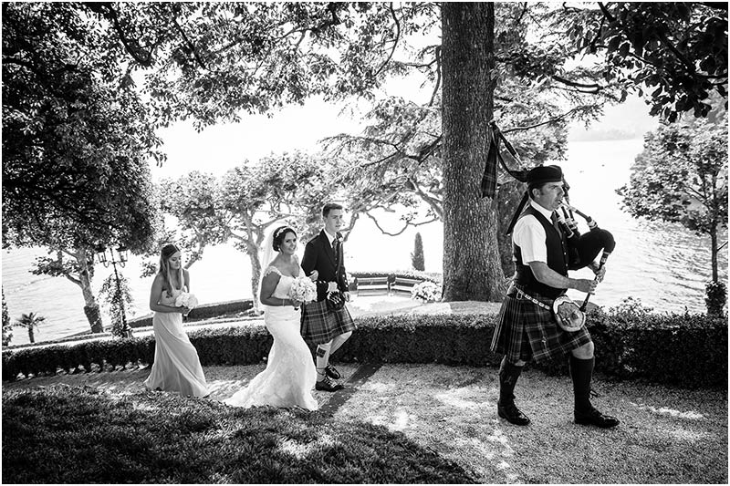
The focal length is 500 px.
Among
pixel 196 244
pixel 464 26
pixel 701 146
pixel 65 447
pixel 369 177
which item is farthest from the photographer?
pixel 196 244

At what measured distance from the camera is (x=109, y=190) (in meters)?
9.71

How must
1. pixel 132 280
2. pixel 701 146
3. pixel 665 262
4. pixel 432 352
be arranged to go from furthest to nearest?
pixel 132 280, pixel 665 262, pixel 701 146, pixel 432 352

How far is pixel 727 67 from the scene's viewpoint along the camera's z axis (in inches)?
174

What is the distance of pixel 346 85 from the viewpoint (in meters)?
13.2

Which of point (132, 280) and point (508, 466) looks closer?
point (508, 466)

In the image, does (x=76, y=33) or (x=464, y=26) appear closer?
(x=76, y=33)

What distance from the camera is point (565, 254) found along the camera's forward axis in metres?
4.34

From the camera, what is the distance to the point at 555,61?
8.25 meters

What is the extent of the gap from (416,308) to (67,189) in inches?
280

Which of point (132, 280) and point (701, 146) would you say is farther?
point (132, 280)

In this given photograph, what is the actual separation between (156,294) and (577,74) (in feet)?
32.2

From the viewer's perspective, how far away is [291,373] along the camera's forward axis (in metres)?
5.56

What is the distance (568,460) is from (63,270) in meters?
26.7

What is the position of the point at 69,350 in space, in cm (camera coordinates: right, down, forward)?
(-633, 231, 1082)

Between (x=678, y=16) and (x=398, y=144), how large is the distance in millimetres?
10525

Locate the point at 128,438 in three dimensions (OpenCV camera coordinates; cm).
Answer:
(-156, 128, 331)

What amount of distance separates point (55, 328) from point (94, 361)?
90.9ft

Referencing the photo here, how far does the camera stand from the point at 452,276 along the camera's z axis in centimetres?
987

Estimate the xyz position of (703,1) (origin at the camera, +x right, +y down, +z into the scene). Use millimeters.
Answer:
(3188, -2280, 4758)

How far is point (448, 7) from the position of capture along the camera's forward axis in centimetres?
950

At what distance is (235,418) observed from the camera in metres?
3.84

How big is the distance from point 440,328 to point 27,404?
462cm
